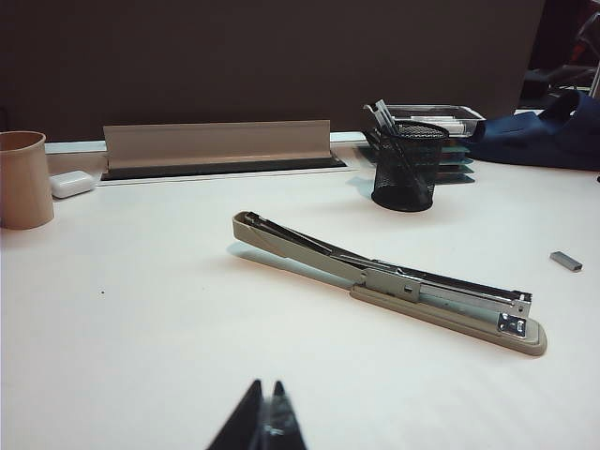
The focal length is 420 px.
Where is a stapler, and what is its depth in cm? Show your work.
Location: (393, 281)
Opposite edges: (232, 228), (543, 328)
Apparent size = sqrt((543 - 232)^2 + (328 - 228)^2) = 327 px
Real size ≈ 28.8 cm
Distance = focal length * real size / apparent size = 420 * 28.8 / 327 = 37.0 cm
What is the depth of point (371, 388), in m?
0.300
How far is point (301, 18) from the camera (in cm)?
69.6
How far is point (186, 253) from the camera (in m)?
0.446
